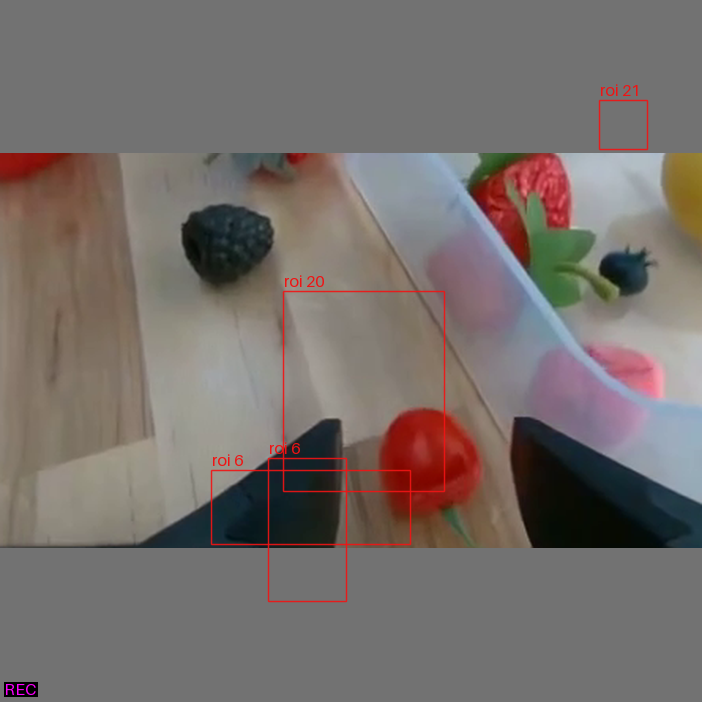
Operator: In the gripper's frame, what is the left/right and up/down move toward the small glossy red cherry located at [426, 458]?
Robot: Jog 1mm to the left and 8mm down.
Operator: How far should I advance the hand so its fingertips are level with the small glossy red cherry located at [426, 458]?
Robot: 6mm along the approach axis.
